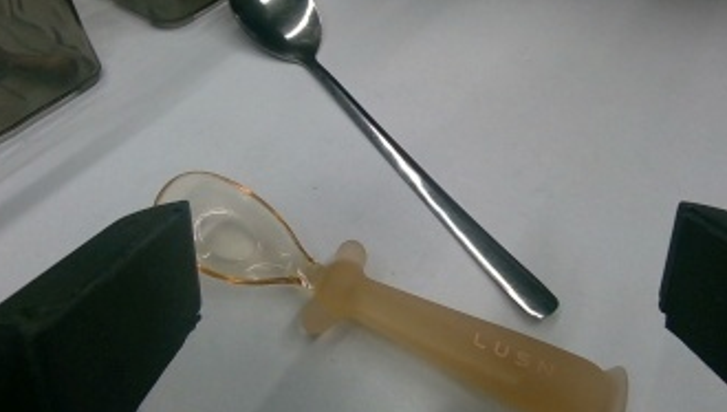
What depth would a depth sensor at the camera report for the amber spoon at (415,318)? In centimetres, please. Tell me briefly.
It's roughly 12.1 centimetres from the lens.
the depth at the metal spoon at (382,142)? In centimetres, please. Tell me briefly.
17.2 centimetres from the camera.
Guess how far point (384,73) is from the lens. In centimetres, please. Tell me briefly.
That's 19.6 centimetres.
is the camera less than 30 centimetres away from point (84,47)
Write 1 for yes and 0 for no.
1
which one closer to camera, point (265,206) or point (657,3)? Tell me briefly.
It's point (265,206).
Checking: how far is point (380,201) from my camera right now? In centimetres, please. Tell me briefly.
Close to 15.8 centimetres.
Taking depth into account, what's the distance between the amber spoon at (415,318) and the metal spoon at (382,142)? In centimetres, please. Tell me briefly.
Around 7.2 centimetres, point to point.
